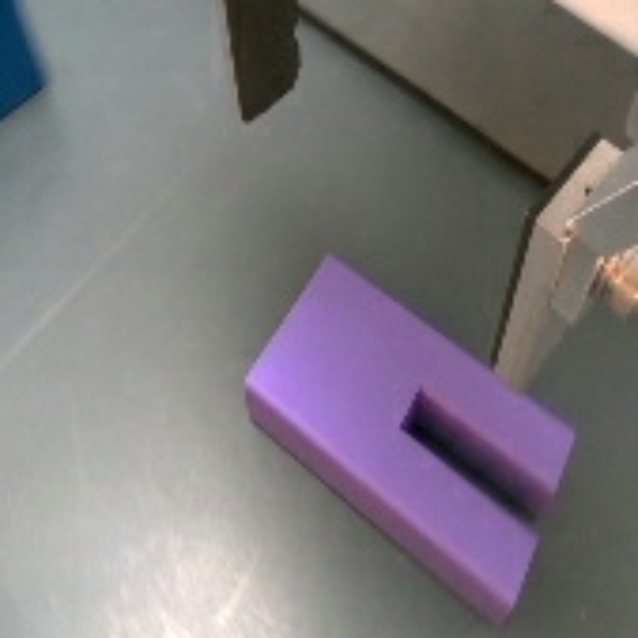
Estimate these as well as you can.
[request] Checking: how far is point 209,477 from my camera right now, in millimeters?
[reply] about 207 mm
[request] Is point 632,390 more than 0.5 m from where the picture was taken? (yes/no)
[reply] no
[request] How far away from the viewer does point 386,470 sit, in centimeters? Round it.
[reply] about 19 cm
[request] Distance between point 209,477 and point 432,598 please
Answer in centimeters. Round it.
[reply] about 8 cm
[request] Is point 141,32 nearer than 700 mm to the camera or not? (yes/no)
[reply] yes
